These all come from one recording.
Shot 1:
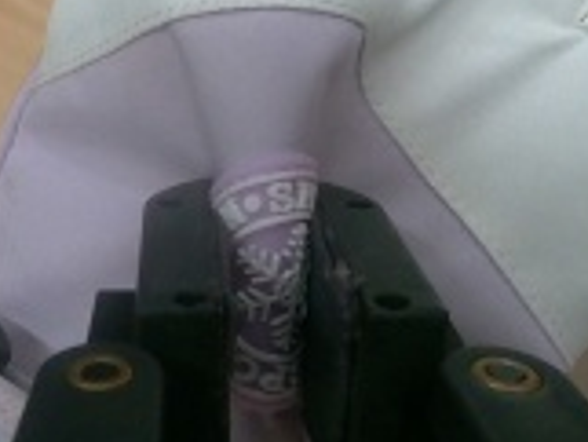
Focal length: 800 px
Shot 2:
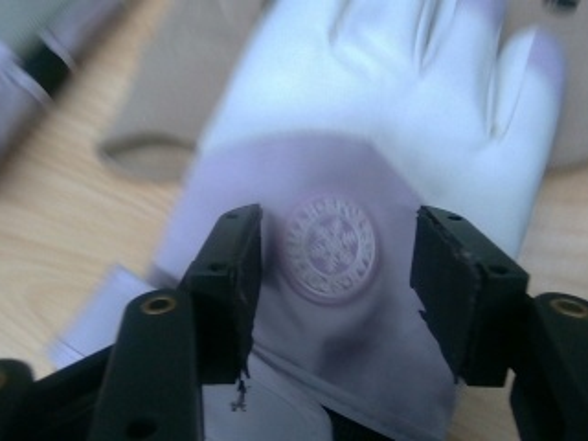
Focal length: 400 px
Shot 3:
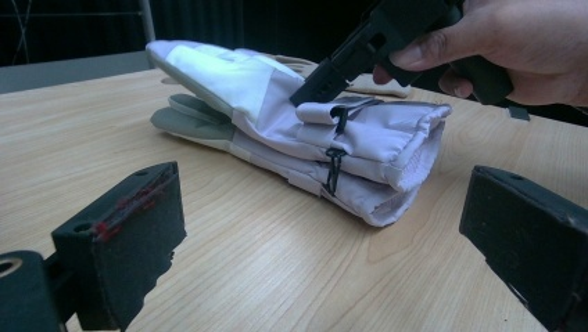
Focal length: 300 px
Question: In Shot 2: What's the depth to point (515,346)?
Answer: About 2.8 inches.

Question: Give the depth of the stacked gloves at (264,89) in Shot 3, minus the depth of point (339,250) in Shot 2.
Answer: 5.0 inches.

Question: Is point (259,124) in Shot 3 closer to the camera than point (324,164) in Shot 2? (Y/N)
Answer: N.

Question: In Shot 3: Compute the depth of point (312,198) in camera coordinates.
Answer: About 8.5 inches.

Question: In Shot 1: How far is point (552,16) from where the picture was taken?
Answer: About 5.6 inches.

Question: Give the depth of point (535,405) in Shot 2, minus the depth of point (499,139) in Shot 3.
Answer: -10.3 inches.

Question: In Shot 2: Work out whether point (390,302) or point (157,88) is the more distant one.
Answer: Point (157,88).

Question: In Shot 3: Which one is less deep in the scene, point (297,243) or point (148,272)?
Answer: Point (148,272).

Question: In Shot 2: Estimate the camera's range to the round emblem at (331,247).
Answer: About 4.0 inches.

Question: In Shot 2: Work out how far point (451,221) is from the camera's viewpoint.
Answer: About 3.5 inches.

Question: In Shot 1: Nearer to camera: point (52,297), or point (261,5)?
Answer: Point (261,5).

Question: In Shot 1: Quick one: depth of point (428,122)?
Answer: About 5.6 inches.

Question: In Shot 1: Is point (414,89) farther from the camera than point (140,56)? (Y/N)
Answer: Y.

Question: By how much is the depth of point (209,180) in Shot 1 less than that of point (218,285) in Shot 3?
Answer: 1.4 inches.

